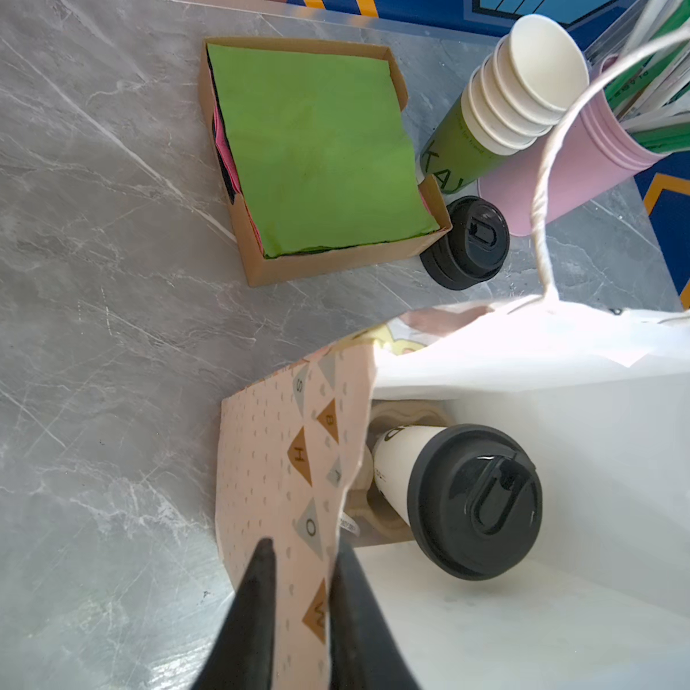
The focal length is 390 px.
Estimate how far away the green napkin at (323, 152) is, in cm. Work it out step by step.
True size ≈ 19.5 cm
Opposite edges: (296, 52), (350, 246)
Apparent size = √((350 - 296)² + (246 - 52)²) = 201 px
Distance = focal length × true size / apparent size = 390 × 19.5 / 201 = 37.8 cm
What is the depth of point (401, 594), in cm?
24.5
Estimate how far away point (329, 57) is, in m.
0.398
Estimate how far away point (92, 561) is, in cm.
28.3
